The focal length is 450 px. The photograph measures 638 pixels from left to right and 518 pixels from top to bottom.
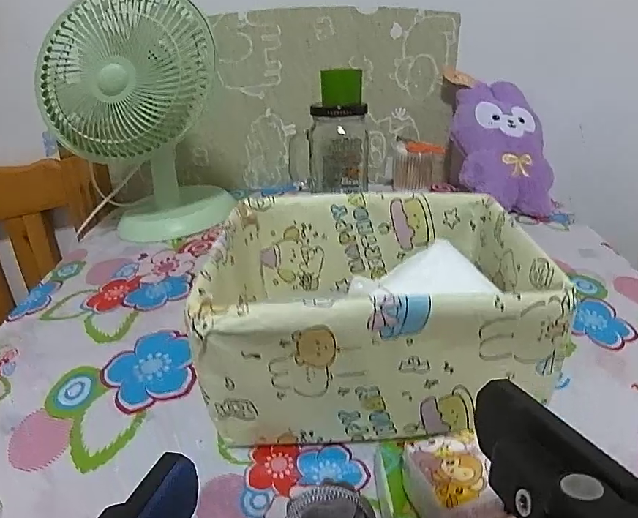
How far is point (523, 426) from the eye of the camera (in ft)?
0.263

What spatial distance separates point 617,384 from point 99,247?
58.9cm

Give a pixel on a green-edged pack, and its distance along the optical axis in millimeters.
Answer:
(393,488), 189 millimeters

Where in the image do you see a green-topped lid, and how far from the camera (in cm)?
[342,88], 52.6 cm

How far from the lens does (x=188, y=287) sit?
0.432 meters

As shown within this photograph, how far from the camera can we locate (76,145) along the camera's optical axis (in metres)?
0.468

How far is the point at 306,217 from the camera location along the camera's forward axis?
33.4 centimetres

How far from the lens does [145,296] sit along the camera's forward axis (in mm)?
420

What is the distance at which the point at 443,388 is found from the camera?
220 mm

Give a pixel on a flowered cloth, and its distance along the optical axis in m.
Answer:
[28, 403], 0.287 m

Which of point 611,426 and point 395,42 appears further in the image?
point 395,42

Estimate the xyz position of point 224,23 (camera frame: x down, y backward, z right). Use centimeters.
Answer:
(-35.9, -60.5, -15.0)

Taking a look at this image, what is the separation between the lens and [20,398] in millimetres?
293

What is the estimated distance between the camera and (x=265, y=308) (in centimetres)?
19.9

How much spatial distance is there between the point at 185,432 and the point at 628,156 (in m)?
0.821

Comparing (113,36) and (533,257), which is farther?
(113,36)

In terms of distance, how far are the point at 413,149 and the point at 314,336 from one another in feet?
1.429

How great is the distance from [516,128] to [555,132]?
162 millimetres

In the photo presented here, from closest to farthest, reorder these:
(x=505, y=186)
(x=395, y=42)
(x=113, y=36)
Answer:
(x=113, y=36), (x=505, y=186), (x=395, y=42)

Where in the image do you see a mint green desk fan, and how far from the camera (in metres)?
(130,98), 0.434 metres

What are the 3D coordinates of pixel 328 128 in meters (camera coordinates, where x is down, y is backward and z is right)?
(-0.161, -0.538, 0.008)

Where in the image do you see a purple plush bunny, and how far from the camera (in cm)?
(506, 140), 55.8 cm
